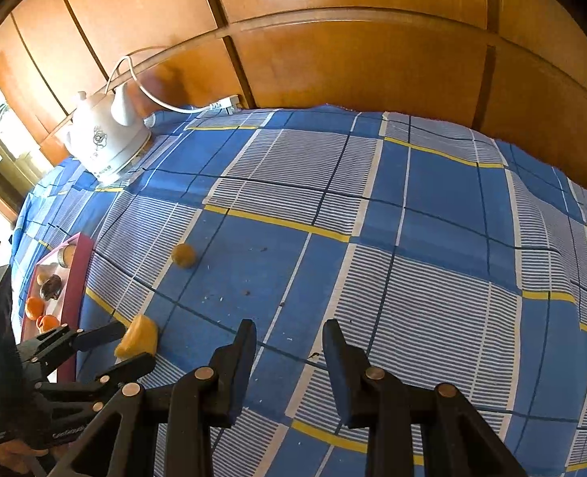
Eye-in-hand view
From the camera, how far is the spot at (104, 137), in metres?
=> 0.310 m
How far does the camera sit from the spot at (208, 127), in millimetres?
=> 378 mm
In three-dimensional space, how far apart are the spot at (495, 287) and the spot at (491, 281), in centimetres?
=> 0.8 cm
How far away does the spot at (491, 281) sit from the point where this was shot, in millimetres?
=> 163 mm
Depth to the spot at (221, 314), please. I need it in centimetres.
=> 19.6 cm
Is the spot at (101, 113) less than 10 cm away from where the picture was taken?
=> no
